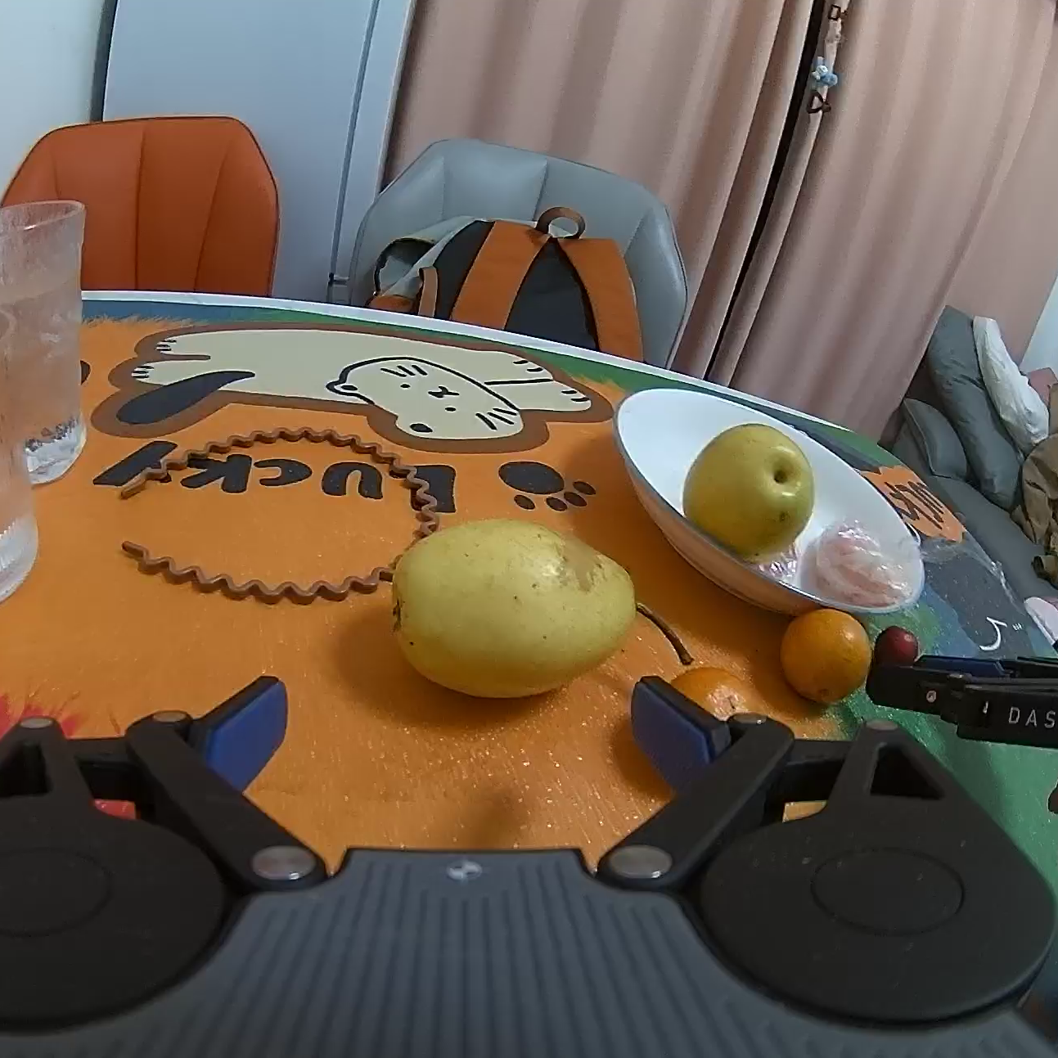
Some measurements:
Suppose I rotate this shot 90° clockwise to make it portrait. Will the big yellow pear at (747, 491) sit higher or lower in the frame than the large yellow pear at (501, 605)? lower
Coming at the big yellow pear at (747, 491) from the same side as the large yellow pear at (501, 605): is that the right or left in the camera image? left
